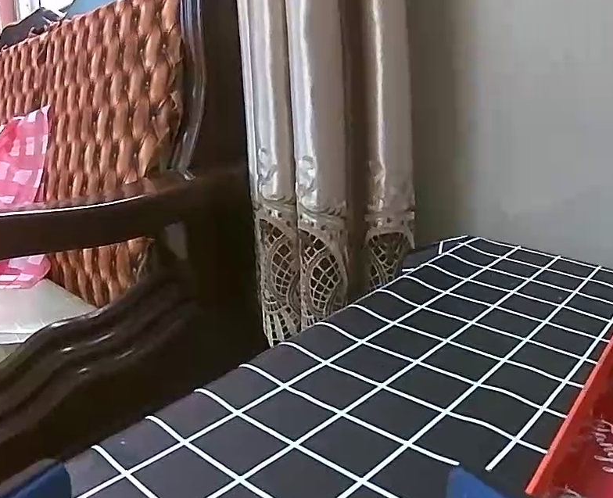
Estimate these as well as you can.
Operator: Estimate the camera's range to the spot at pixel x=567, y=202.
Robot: 58.5cm.
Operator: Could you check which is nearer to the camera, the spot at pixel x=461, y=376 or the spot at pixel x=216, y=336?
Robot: The spot at pixel x=461, y=376.
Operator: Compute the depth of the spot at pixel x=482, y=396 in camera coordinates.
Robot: 33.6cm.
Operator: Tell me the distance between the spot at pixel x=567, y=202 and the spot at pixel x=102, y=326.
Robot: 56.0cm.
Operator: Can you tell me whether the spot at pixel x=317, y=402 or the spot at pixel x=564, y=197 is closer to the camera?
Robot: The spot at pixel x=317, y=402.
